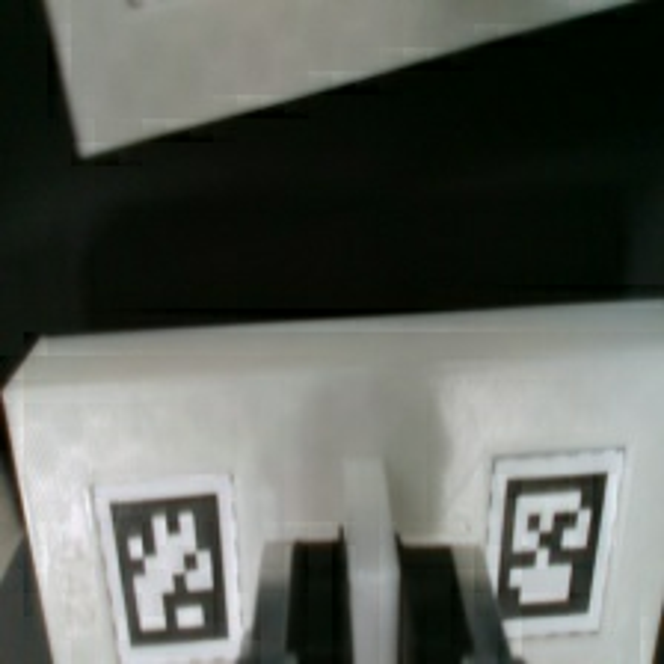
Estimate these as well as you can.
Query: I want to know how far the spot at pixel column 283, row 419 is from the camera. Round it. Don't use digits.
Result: eight centimetres
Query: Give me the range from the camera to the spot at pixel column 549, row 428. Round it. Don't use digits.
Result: eight centimetres
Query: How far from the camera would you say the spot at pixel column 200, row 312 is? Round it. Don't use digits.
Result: ten centimetres
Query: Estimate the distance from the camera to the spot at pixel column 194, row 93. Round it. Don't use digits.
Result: eight centimetres
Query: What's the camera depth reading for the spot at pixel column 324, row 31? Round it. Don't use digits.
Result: eight centimetres
